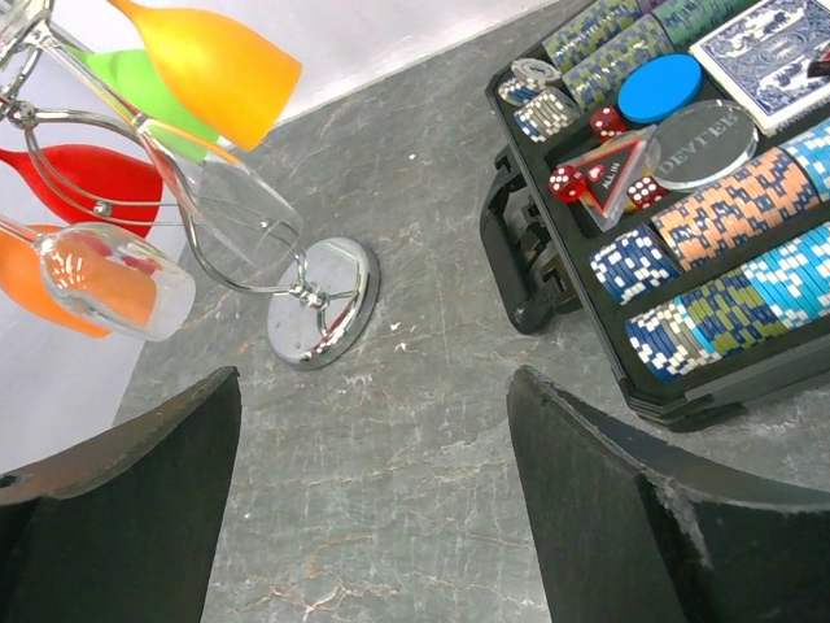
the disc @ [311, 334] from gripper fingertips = 410 mm.
